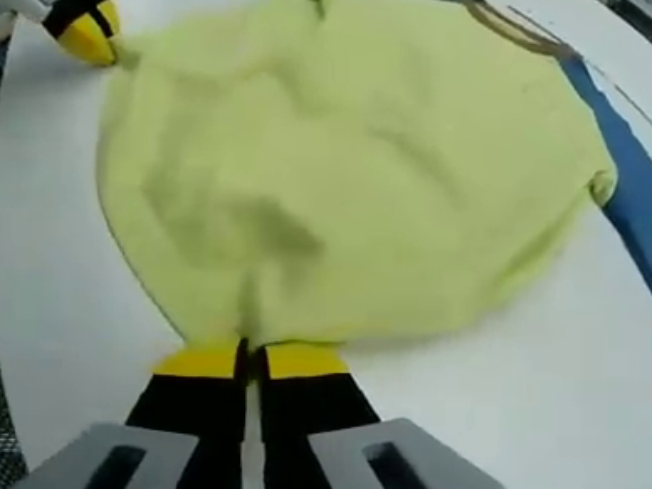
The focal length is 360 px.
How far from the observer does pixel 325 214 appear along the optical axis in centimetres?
15.0

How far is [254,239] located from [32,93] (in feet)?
0.75

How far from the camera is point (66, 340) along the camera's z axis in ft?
0.38

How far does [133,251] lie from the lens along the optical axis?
13.9 cm

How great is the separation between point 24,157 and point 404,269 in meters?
0.23

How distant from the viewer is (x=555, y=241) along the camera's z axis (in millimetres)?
153

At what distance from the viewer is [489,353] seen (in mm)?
135

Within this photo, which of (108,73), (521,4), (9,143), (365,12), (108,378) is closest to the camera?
(108,378)

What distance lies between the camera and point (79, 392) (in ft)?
0.35

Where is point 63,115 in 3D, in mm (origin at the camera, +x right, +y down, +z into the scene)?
(-174, -82, 178)

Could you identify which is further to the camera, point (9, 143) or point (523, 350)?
point (9, 143)

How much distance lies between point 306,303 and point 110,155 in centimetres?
13.1

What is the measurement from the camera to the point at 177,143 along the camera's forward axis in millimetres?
165

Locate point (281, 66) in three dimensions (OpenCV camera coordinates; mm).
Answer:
(-25, -111, 202)

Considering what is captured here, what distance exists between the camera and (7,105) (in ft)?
0.59

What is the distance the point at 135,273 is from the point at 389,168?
125 mm

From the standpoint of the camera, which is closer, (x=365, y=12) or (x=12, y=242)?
(x=12, y=242)

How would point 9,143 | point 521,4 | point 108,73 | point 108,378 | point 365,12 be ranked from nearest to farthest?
1. point 108,378
2. point 9,143
3. point 108,73
4. point 365,12
5. point 521,4

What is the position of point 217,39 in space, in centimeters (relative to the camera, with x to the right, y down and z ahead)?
(-7.5, -14.9, 21.9)

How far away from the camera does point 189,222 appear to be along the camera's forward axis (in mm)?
145

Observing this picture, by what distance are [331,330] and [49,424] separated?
0.12 meters
